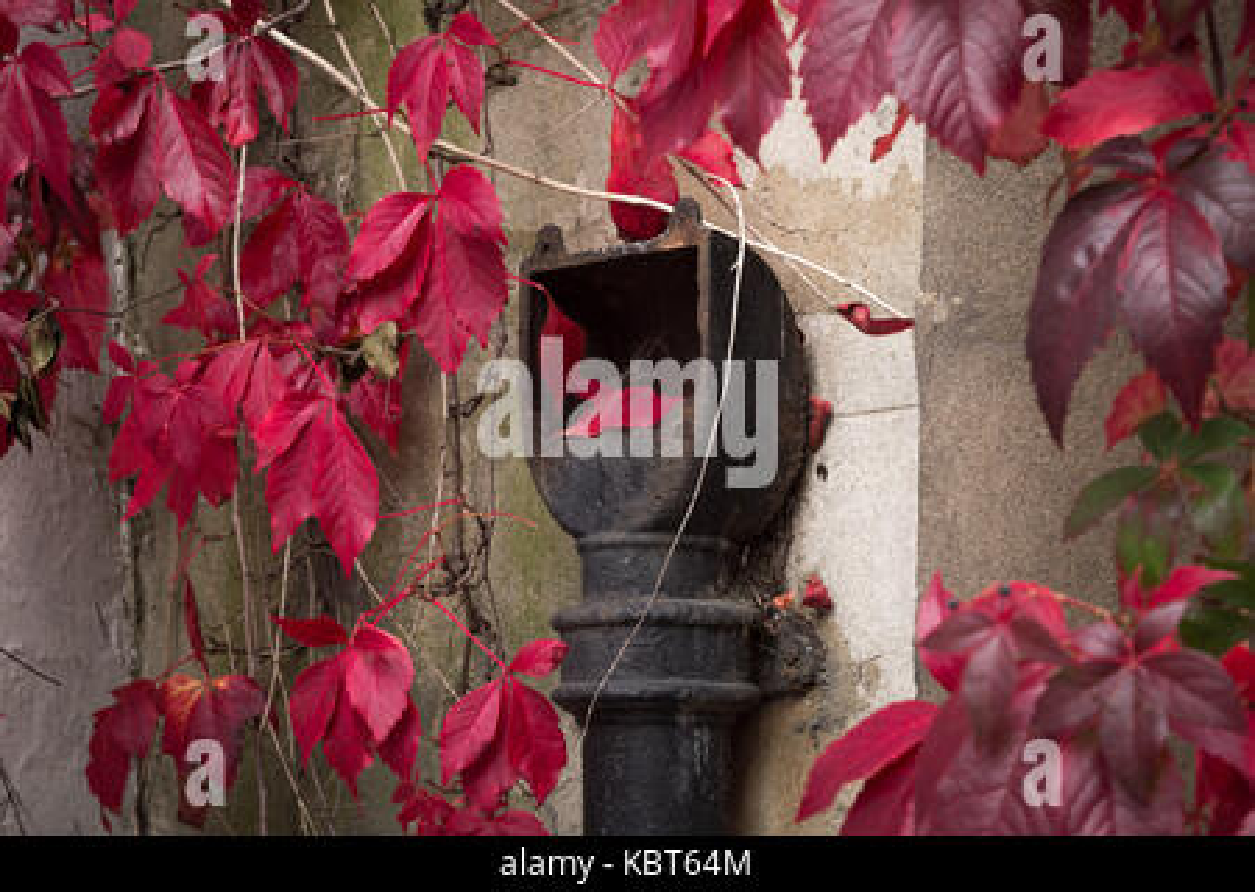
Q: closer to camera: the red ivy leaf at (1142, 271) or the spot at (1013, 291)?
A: the red ivy leaf at (1142, 271)
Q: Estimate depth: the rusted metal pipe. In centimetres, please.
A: 125.2 cm
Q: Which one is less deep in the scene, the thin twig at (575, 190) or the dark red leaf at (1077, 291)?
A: the dark red leaf
